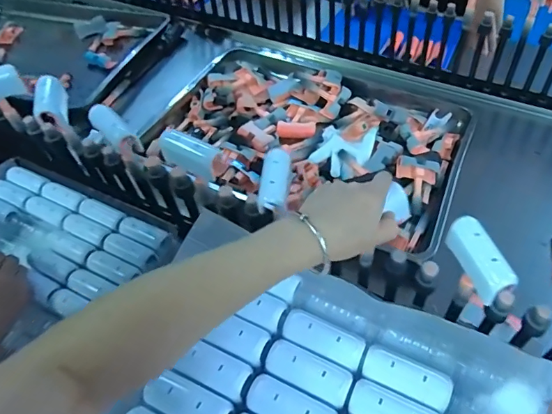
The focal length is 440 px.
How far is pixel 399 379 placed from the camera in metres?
0.386

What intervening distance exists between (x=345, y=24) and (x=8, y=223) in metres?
0.753

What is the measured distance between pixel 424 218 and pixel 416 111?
10.38 inches

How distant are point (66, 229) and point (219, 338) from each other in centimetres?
39.1

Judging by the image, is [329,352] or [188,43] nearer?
[329,352]

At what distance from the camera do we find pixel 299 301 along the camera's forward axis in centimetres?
46.5

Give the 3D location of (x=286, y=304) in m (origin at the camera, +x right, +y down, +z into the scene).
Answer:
(0.013, 0.092, 0.443)

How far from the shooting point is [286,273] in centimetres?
37.5

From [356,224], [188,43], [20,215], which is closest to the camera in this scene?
[356,224]

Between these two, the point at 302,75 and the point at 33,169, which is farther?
the point at 302,75

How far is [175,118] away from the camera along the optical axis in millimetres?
929

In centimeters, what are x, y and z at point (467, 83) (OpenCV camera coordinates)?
(44.0, -28.3, 93.7)

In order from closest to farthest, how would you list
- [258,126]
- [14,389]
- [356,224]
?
1. [14,389]
2. [356,224]
3. [258,126]

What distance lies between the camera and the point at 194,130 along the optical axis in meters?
0.903

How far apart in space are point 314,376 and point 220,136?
0.585 m

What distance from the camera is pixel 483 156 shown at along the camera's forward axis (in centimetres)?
101.9

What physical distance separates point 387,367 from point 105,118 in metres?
0.450

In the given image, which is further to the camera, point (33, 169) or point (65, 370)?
point (33, 169)

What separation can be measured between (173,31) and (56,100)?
0.567 meters

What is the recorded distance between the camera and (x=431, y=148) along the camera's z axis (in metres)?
0.814

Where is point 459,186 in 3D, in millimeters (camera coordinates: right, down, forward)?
(468, -52, 1070)

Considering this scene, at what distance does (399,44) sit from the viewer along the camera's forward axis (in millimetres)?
954

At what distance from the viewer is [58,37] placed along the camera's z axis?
4.789 feet
